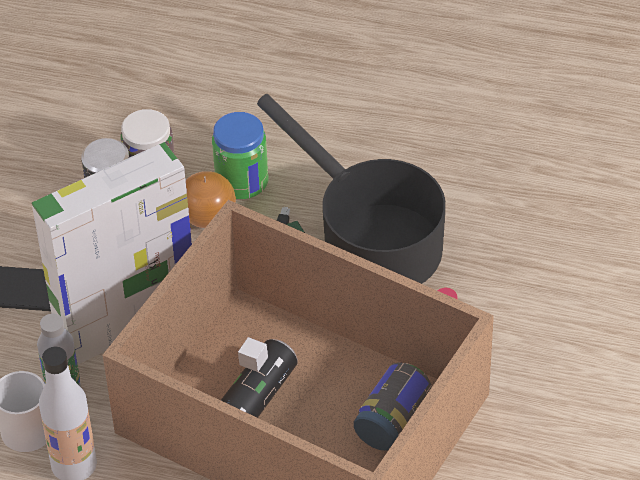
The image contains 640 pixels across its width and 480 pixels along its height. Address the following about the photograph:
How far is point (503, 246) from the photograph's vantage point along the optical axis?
126.45 inches

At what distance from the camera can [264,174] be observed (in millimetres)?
3263

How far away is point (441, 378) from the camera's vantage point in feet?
9.361

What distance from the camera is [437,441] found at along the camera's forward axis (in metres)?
2.911

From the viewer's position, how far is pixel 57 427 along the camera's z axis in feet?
9.439

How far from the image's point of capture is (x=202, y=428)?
2.884 meters

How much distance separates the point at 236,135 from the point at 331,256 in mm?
304

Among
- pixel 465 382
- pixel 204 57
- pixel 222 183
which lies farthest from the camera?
pixel 204 57

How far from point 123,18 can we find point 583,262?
0.839 metres

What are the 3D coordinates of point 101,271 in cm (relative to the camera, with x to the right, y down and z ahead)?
(-28.6, 4.1, 298.6)

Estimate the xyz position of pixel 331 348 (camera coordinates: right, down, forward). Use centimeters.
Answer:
(1.6, 14.7, 309.8)

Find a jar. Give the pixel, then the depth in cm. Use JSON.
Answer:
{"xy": [391, 405], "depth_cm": 295.3}

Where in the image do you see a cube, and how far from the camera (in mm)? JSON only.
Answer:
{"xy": [253, 354], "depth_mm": 2993}

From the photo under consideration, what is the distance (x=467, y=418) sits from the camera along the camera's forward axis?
2.996 meters

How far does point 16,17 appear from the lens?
139.09 inches

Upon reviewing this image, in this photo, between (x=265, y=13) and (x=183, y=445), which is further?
(x=265, y=13)

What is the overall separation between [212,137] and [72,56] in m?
0.356

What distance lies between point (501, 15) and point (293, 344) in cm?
70.9
